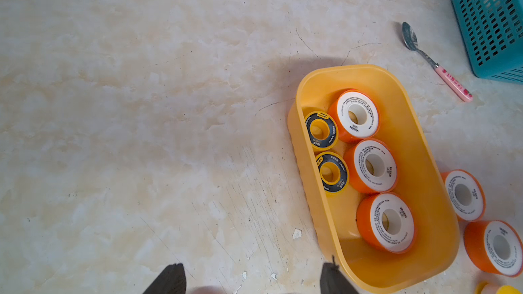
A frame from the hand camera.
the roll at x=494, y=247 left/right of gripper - right
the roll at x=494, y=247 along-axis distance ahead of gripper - 17 cm
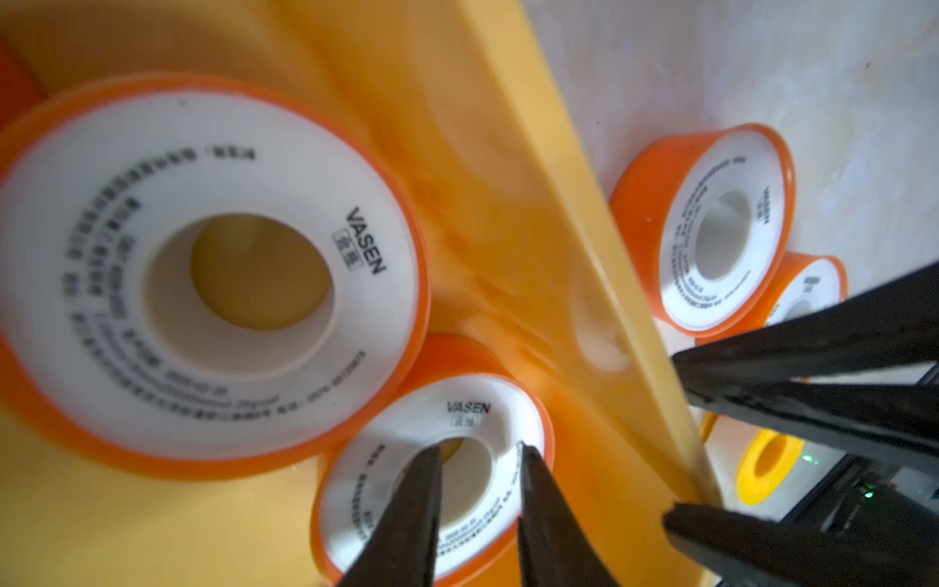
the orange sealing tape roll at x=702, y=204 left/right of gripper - right
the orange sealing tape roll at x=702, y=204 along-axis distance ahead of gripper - 4 cm
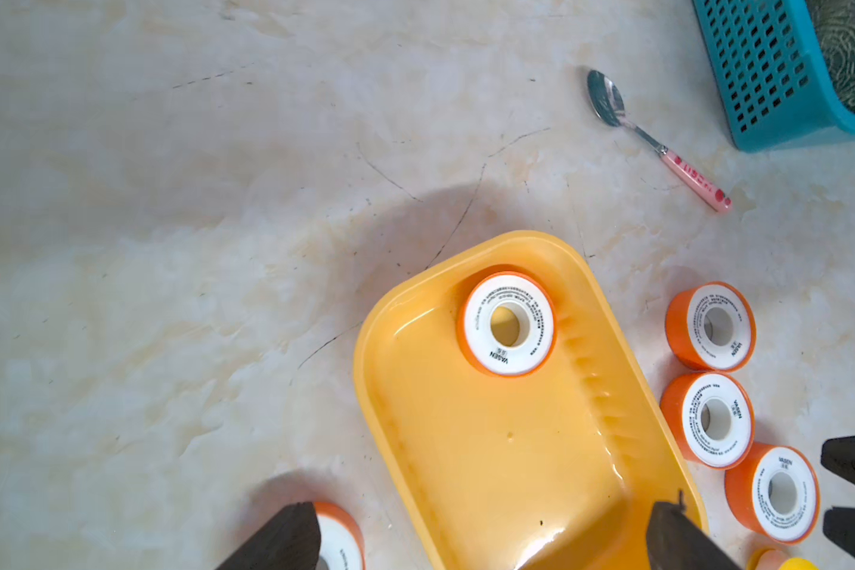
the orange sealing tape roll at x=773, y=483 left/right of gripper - right
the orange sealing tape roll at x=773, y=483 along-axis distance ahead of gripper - 17 cm
